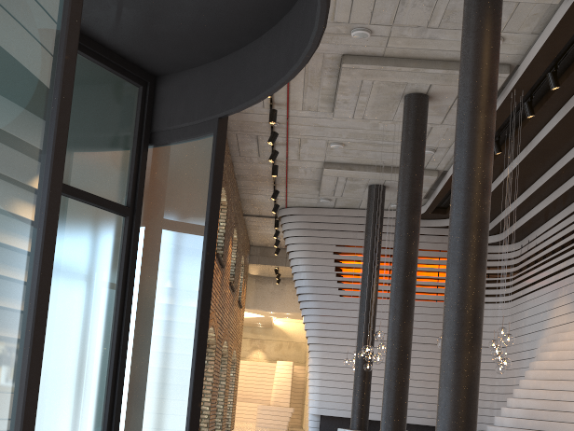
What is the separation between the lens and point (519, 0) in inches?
395

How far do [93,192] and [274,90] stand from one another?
97 cm

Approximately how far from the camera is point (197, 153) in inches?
153

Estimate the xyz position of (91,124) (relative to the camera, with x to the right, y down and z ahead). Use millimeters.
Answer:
(-883, -409, 3732)

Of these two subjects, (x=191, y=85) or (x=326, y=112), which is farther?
(x=326, y=112)

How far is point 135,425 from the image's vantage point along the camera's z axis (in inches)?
147

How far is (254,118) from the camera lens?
15.0 metres

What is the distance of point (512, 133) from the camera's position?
14.6 metres

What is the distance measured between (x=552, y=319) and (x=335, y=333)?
6124 millimetres

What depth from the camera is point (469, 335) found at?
305 inches

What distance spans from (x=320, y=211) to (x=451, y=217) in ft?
42.9

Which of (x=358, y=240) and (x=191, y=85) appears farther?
(x=358, y=240)

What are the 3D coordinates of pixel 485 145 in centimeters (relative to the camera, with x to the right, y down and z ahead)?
(190, -66, 818)

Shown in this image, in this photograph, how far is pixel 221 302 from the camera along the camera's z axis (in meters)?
17.7

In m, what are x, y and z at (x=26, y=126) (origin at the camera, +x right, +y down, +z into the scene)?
(-0.44, -0.15, 1.40)

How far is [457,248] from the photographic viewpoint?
799 cm

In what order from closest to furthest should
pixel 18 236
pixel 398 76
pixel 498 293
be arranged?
pixel 18 236 → pixel 398 76 → pixel 498 293

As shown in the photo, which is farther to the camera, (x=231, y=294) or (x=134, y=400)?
(x=231, y=294)

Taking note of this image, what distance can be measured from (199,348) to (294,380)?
3613cm

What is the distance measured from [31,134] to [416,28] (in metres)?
10.3

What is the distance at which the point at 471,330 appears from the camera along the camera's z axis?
777 cm

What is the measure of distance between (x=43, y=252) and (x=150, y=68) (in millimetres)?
2752

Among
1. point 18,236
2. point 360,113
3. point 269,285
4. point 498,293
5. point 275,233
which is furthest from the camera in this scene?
point 269,285
